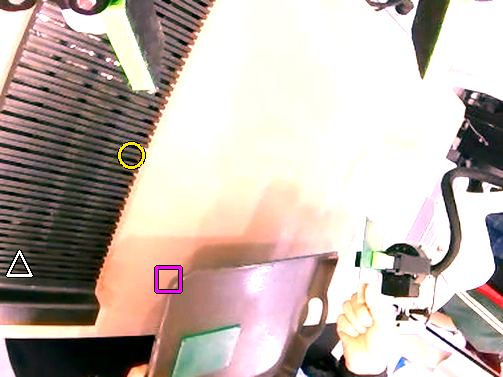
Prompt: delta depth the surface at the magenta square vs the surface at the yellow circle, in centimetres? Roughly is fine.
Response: 15 cm

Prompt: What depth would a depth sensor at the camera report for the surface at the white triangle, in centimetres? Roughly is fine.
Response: 48 cm

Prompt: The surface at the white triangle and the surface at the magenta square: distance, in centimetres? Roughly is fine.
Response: 24 cm

